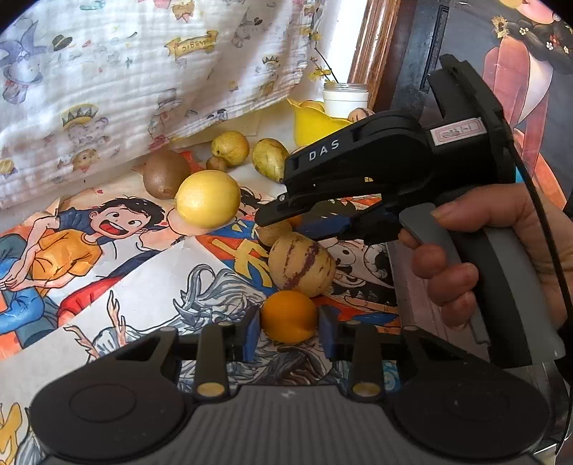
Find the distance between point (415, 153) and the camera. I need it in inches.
Around 4.4 inches.
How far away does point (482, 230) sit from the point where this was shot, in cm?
That's 10.4 centimetres.
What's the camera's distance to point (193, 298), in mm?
Estimated at 167 millimetres.
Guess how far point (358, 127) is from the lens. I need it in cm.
Around 12.1 centimetres.
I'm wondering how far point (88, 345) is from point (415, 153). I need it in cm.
Approximately 20.8 centimetres.
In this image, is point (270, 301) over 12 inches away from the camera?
nope
